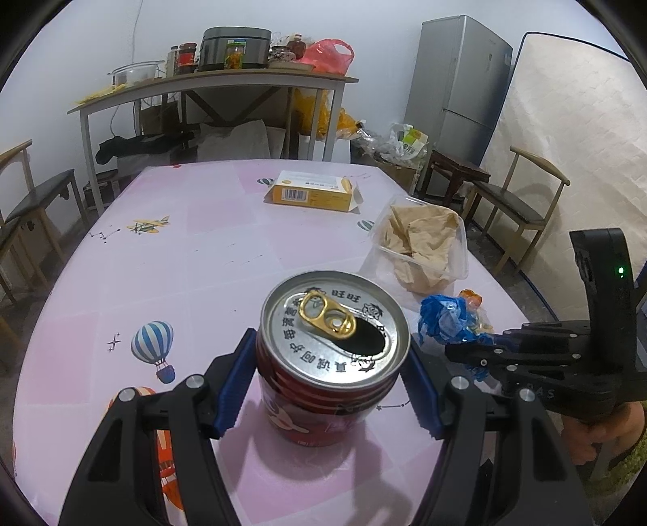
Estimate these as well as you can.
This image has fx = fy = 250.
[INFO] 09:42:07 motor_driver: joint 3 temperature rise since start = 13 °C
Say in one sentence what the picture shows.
The picture shows a black gripper around a drink can on a pink table in a room with chairs, a fridge and a second table.
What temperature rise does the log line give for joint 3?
13 °C
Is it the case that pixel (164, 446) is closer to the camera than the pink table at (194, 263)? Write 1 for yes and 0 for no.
1
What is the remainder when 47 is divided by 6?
The remainder is 5, since 6 times 7 is 42.
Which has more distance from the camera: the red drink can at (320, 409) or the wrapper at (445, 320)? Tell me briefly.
The wrapper is deeper.
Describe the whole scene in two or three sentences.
A black gripper with blue pads is around an opened drink can on a pale pink table printed with hot air balloons. A small yellow box, a clear plastic container with brown paper in it and some crumpled wrappers are also on the table, and a person's hand is by a second black device on the right. Behind are wooden chairs, a grey fridge and another table with kitchen things on it.
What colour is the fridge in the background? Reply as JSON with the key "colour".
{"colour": "grey"}
